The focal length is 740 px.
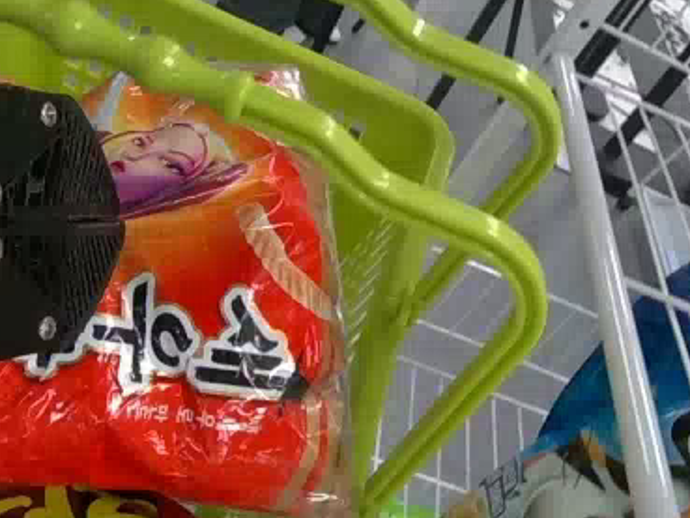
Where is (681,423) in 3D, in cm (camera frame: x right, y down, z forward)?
(17.7, 8.6, 38.6)

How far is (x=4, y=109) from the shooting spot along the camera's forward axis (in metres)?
0.133

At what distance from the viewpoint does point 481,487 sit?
19.21 inches

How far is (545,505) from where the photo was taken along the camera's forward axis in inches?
16.63

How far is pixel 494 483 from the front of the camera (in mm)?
474

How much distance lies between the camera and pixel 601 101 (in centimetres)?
272.0

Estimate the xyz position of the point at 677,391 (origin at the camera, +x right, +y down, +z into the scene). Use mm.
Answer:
(178, 71, 392)

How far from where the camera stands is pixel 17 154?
0.450ft

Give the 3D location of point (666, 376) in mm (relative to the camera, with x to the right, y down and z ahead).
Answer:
(175, 64, 399)

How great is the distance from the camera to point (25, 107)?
13.7cm

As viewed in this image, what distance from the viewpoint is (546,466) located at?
17.27 inches

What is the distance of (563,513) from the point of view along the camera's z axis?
0.412 meters
